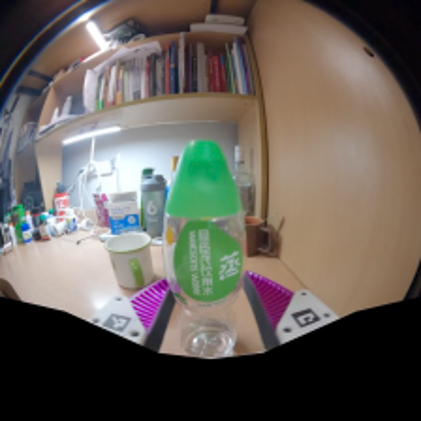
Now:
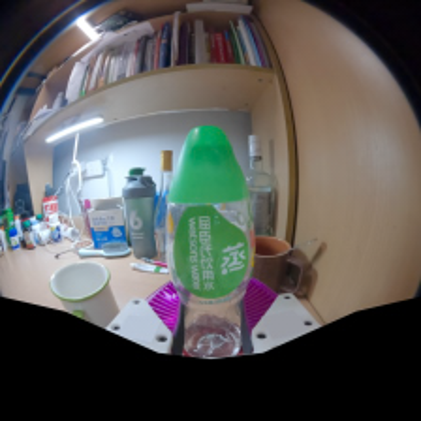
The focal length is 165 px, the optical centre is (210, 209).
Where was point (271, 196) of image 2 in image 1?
[251, 189]
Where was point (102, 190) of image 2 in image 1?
[111, 186]
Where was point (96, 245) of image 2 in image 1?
[113, 231]
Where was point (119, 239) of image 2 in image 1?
[134, 225]
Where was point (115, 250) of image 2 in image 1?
[132, 233]
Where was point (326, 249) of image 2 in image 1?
[285, 220]
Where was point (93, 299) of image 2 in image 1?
[143, 249]
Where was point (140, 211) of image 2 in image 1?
[154, 201]
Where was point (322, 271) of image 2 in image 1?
[284, 235]
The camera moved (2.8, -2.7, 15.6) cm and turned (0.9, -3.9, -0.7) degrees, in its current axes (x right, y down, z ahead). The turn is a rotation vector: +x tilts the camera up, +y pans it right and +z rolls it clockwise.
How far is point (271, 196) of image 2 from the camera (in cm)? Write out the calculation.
Match in image 1: (251, 189)
Lens distortion: small
With the camera's turn undone = (251, 189) rotated by (-0.9, 3.9, 0.7) degrees = (263, 192)
Parallax in x = 263 − 271 = -8 px, too small to triangulate
Depth by eye ≈ 35.7 cm
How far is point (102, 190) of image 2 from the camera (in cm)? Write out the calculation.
Match in image 1: (111, 186)
Lens distortion: too large to triangulate
Depth by eye ≈ 65.5 cm
